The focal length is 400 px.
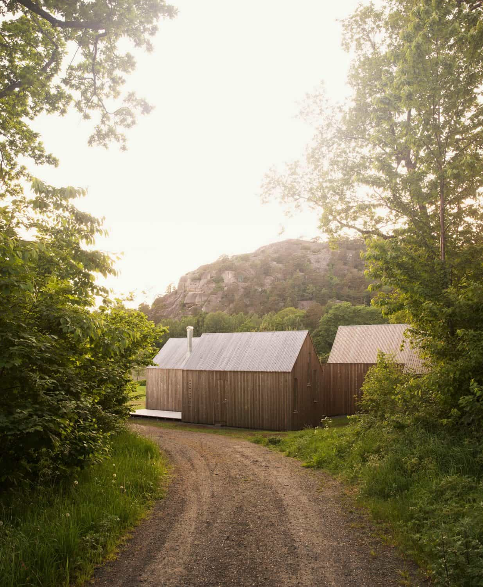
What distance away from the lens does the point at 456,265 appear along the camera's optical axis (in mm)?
9742

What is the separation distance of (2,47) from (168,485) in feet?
35.6

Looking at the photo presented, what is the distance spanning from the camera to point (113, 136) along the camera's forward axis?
11.7 metres

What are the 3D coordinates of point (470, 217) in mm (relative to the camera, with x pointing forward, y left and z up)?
(11562, -6601, 2183)

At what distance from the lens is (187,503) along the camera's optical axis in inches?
271

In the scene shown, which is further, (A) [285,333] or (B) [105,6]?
(A) [285,333]

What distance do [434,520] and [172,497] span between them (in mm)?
4283

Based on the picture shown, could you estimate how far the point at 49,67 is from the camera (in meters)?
10.8

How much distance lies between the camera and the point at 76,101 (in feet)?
37.5

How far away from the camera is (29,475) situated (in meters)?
6.30

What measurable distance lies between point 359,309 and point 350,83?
38492 mm

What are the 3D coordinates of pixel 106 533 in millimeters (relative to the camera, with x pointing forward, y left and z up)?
(5262, 1772, -3150)

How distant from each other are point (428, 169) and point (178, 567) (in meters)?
10.1

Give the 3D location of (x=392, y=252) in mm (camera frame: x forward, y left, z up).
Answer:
(9664, -3631, 986)

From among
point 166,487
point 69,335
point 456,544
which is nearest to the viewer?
point 456,544

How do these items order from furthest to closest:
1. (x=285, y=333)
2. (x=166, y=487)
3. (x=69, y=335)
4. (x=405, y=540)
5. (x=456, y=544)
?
1. (x=285, y=333)
2. (x=166, y=487)
3. (x=69, y=335)
4. (x=405, y=540)
5. (x=456, y=544)

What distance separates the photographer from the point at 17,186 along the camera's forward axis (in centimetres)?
1014

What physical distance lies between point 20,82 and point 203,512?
35.3 feet

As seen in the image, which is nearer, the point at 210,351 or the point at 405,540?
the point at 405,540

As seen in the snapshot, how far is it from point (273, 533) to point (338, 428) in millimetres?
8943

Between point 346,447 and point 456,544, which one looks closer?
point 456,544

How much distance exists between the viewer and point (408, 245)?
34.6 ft

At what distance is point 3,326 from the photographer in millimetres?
5297
